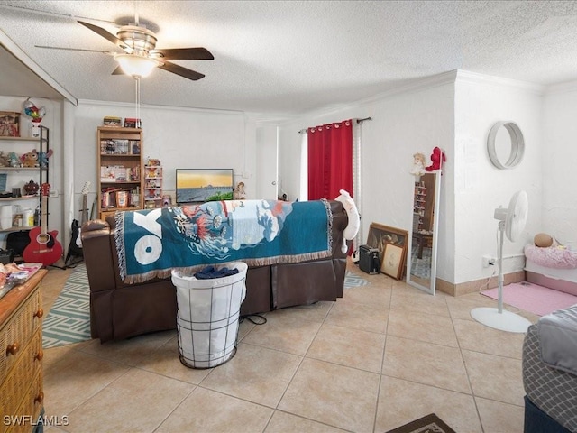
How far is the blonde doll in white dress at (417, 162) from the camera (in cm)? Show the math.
Edge pixels: (419, 152), (417, 176)
Physical size ≈ 27.4 cm
Size in pixels = √((419 − 417)² + (176 − 152)²) = 24 px
Focal length ≈ 310 px
Distance = focal length × physical size ÷ size in pixels = 310 × 27.4 ÷ 24 = 353.9 cm
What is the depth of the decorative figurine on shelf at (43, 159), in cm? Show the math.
Edge pixels: (32, 152), (53, 152)
Physical size ≈ 28.8 cm
Size in pixels = 53 − 32 = 21 px
Distance = focal length × physical size ÷ size in pixels = 310 × 28.8 ÷ 21 = 425.1 cm
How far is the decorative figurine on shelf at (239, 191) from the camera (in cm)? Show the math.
Edge pixels: (239, 181), (239, 200)
Physical size ≈ 32.4 cm
Size in pixels = 200 − 181 = 19 px
Distance = focal length × physical size ÷ size in pixels = 310 × 32.4 ÷ 19 = 528.6 cm
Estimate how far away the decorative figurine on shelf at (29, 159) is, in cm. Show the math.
Edge pixels: (19, 158), (38, 158)
Physical size ≈ 24.8 cm
Size in pixels = 38 − 19 = 19 px
Distance = focal length × physical size ÷ size in pixels = 310 × 24.8 ÷ 19 = 404.6 cm
